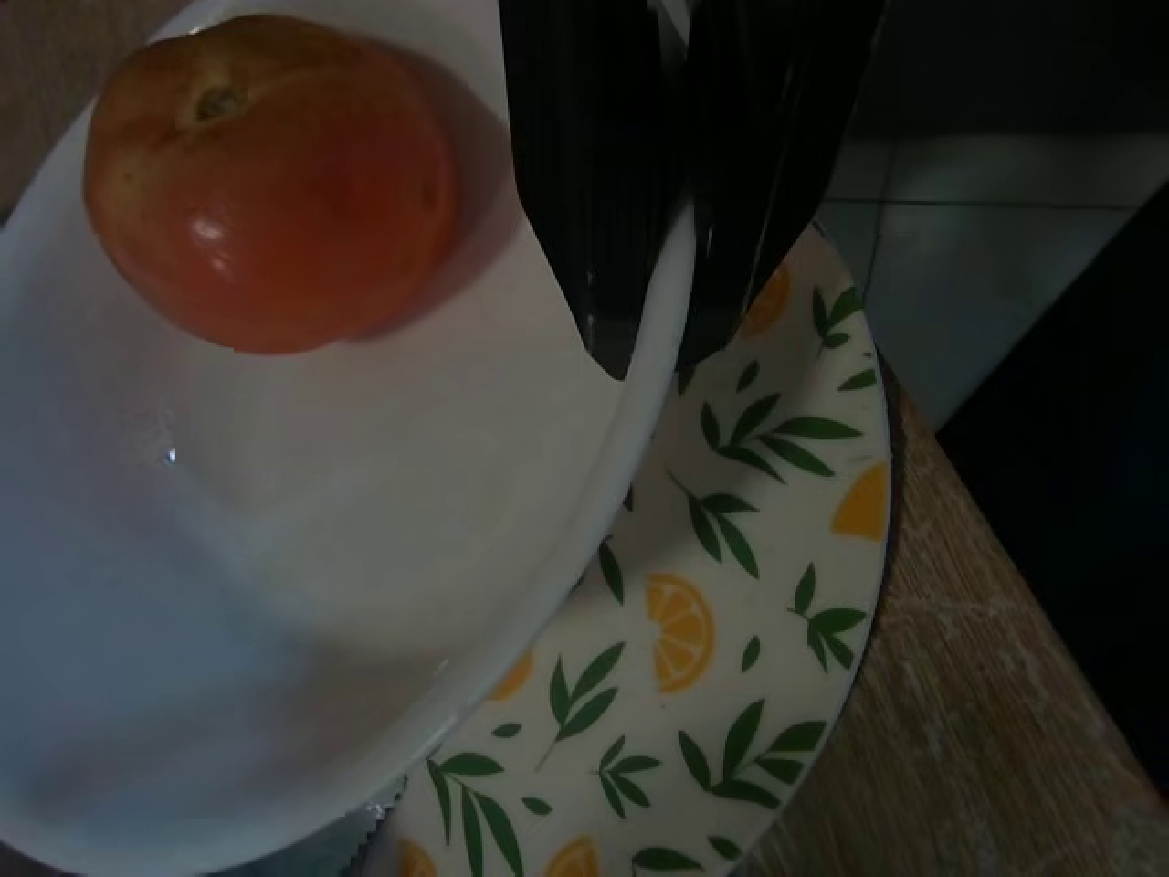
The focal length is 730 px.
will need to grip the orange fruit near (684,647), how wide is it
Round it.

1 centimeter

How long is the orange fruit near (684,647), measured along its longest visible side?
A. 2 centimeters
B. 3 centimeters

A. 2 centimeters

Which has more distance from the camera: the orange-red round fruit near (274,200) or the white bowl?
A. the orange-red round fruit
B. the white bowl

B. the white bowl

